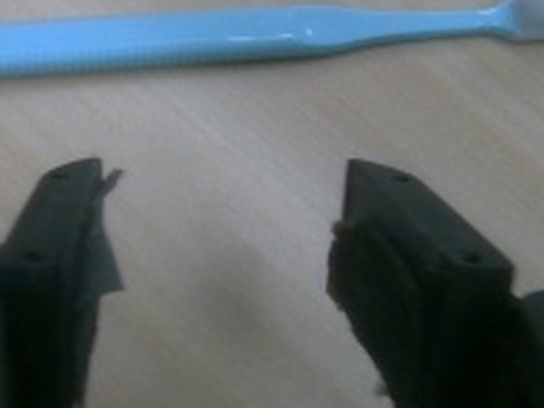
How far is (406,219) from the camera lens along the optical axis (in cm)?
8.4

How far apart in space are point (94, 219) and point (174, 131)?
0.063 m

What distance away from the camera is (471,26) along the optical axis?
169 millimetres

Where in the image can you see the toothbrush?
(233, 38)

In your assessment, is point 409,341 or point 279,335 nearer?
point 409,341

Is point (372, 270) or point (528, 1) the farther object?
point (528, 1)

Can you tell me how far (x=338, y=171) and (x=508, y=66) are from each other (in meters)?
0.056

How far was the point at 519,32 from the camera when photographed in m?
0.172

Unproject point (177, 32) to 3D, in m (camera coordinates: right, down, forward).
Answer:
(-0.023, -0.042, 0.145)

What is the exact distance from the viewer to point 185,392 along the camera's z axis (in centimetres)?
13.9

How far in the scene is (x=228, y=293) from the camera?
14.5 centimetres

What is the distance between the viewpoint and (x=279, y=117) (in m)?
0.155

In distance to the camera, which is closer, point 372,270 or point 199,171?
point 372,270

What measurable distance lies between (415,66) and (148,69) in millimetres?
69

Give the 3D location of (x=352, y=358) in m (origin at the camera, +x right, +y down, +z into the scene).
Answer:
(0.018, 0.035, 0.150)

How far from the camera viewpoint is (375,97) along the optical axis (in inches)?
6.39

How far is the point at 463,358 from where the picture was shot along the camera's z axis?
0.077 m

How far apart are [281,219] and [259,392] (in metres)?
0.040
